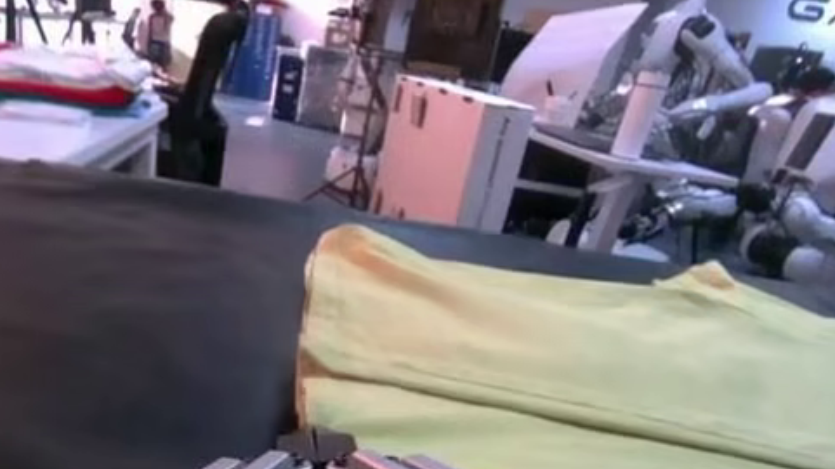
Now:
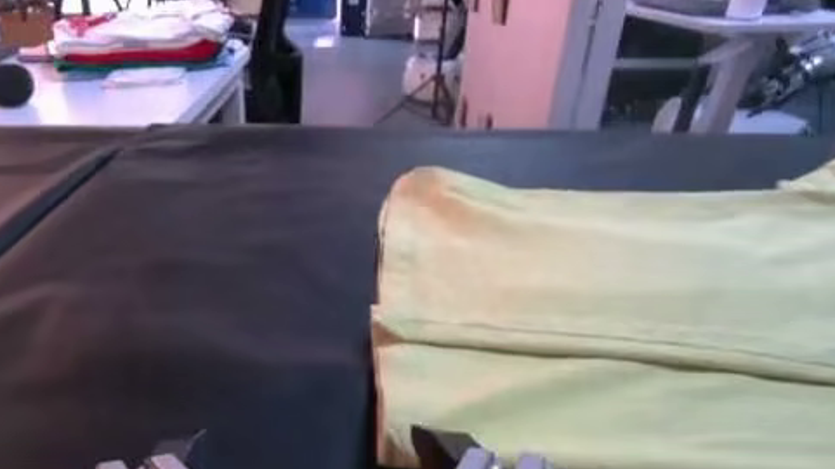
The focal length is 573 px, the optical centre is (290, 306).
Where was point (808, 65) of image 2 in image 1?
[671, 208]
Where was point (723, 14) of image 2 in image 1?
[608, 151]
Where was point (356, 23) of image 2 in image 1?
[288, 109]
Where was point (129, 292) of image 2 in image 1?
out of view
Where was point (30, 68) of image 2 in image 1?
out of view
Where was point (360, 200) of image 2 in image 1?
[245, 274]
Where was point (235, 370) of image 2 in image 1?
out of view
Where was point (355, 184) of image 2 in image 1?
[243, 256]
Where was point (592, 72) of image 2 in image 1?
[498, 184]
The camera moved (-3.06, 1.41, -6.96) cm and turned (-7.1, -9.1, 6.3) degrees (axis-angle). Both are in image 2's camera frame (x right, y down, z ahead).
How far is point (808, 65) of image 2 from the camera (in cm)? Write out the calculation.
In image 1: (671, 208)
Lens distortion: small
Without the rotation = (671, 208) rotated by (7.1, 9.1, -6.3) degrees = (817, 59)
Parallax in x = 817 − 808 = 9 px, too small to triangulate
Depth by eye ≈ 180.9 cm
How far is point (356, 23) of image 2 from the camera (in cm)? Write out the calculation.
In image 1: (288, 109)
Lens distortion: small
Without the rotation = (288, 109) rotated by (7.1, 9.1, -6.3) degrees = (355, 20)
Parallax in y = 20 − 23 = -3 px, too small to triangulate
Depth by eye ≈ 581.2 cm
